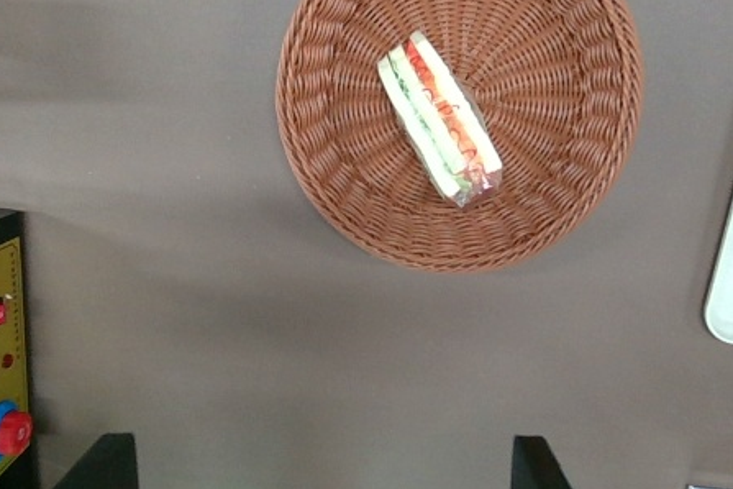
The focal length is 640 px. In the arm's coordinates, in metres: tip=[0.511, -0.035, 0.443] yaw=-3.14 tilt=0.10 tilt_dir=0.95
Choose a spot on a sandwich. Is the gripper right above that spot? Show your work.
Sandwich: at (440, 123)
Spot straight below the gripper: (387, 184)
Offset right in the picture ≈ 0.044 m
Offset up in the picture ≈ 0.060 m
Picture right, in the arm's axes = (cos(yaw), sin(yaw)) = (cos(-3.14), sin(-3.14)) = (-1.000, -0.002)
Picture up, in the arm's axes = (-sin(yaw), cos(yaw)) = (0.002, -1.000)
Move = offset right × picture right + offset up × picture up = 0.044 × (-1.000, -0.002) + 0.060 × (0.002, -1.000) = (-0.044, -0.060) m
Target = tip + move = (0.511, -0.035) + (-0.044, -0.060) = (0.467, -0.095) m
Length of the move = √((-0.044)² + (-0.060)²) = 0.074 m
Lined up (within 0.02 m)? 0.074 ≥ 0.02, so no
